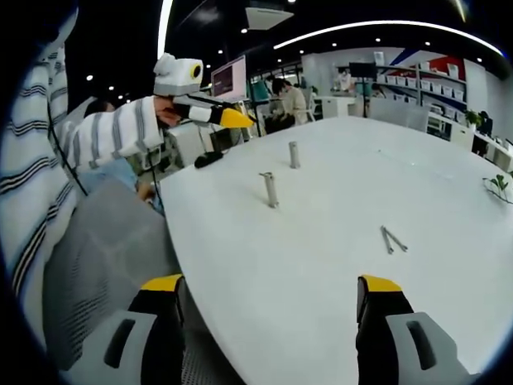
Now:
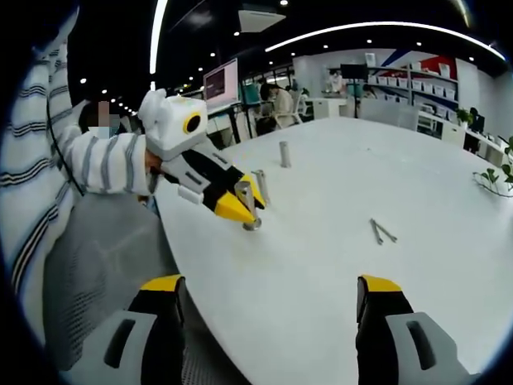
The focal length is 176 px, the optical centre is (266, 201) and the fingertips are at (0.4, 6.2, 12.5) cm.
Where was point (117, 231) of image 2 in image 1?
[121, 231]
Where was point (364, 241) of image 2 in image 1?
[374, 249]
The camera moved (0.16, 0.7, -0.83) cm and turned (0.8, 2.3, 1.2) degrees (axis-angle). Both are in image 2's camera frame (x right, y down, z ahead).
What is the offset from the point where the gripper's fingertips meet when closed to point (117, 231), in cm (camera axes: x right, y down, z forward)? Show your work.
Match in image 1: (121, 231)
Lens distortion: too large to triangulate
Depth by eye: about 20.2 cm
Right of the camera: about -23.7 cm
Down from the camera: about 4.8 cm
From the fingertips = (right, down, depth) - fingertips = (-23.7, 4.8, 20.2) - (0.4, 6.2, 12.5) = (-24.1, -1.4, 7.7) cm
If I closed now, would that point be between the fingertips? no
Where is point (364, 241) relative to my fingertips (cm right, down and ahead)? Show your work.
Match in image 1: (374, 249)
Lens distortion: too large to triangulate
Depth by eye: about 20.9 cm
Right of the camera: about 13.4 cm
Down from the camera: about 5.5 cm
From the fingertips = (right, down, depth) - fingertips = (13.4, 5.5, 20.9) - (0.4, 6.2, 12.5) = (13.0, -0.7, 8.4) cm
If I closed now, would that point be between the fingertips? no
